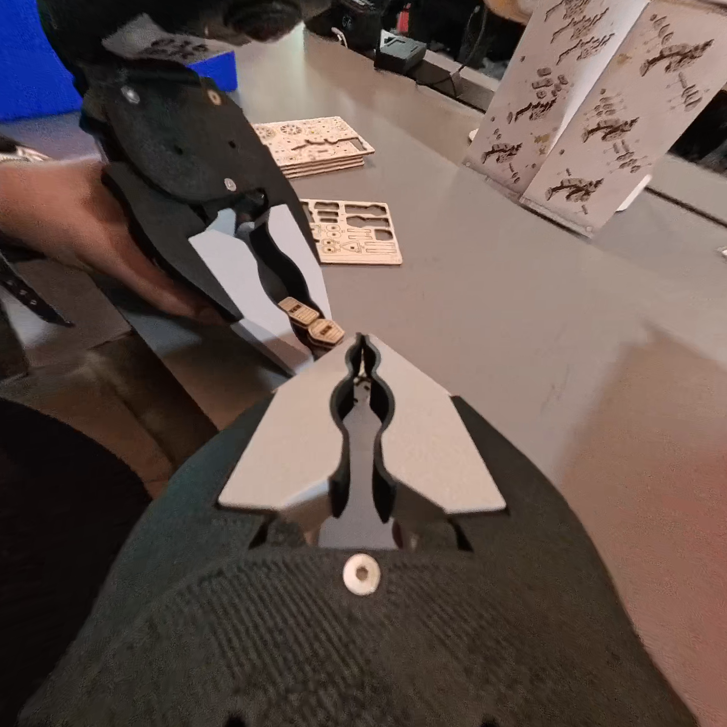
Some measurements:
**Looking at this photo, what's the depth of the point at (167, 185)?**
about 12.5 centimeters

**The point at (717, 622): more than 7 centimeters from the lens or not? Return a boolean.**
true

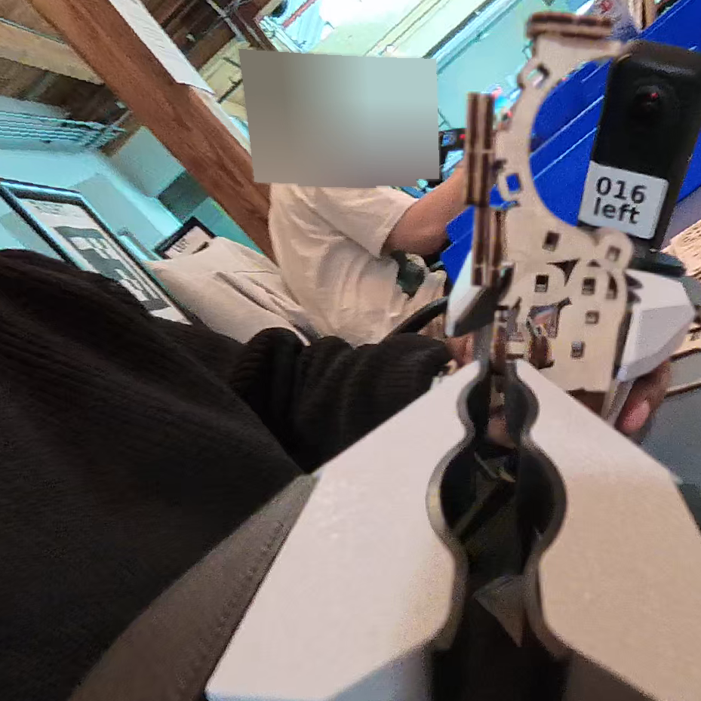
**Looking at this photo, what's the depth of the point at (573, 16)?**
about 13.3 centimeters

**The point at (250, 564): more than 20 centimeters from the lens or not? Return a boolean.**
false

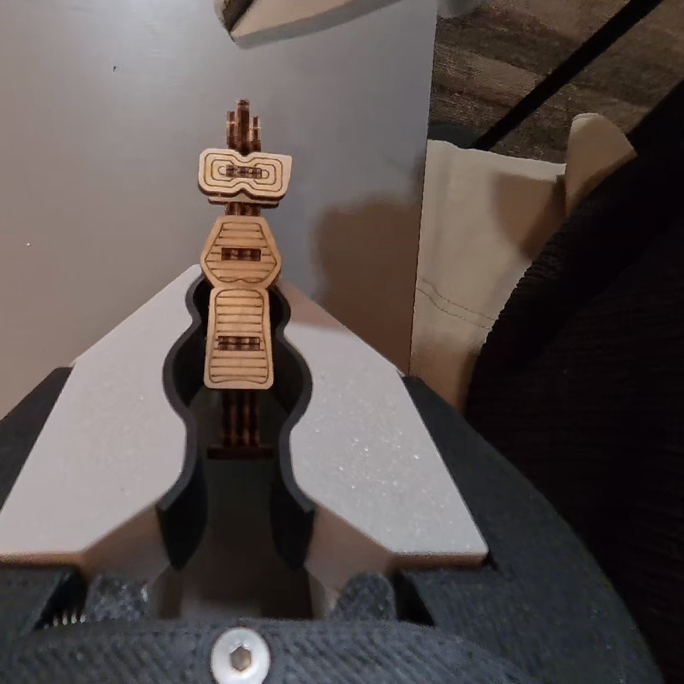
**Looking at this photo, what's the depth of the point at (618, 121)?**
about 128.4 centimeters

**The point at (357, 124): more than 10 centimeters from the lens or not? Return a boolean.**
true

